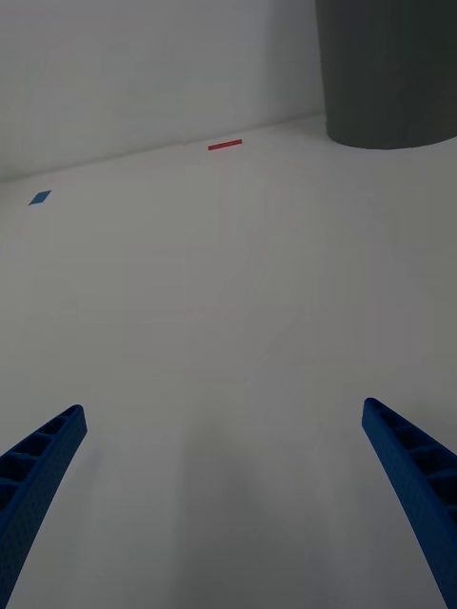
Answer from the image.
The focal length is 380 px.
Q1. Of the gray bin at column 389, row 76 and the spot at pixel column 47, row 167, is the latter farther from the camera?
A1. Yes

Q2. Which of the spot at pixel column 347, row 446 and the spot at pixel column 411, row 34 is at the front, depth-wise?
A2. The spot at pixel column 347, row 446

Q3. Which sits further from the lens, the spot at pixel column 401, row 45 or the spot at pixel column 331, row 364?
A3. The spot at pixel column 401, row 45

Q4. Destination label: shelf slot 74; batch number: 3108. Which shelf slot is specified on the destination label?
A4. The destination label specifies shelf slot 74.

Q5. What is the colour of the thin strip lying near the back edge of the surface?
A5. Red

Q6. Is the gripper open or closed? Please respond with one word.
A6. Open

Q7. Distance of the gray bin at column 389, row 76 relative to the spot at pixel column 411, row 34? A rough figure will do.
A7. 34 mm

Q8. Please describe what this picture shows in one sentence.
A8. The picture shows two blue gripper fingers above a plain pale surface, with a small blue patch and a thin red strip towards the back and a dark grey rounded object at the upper right.

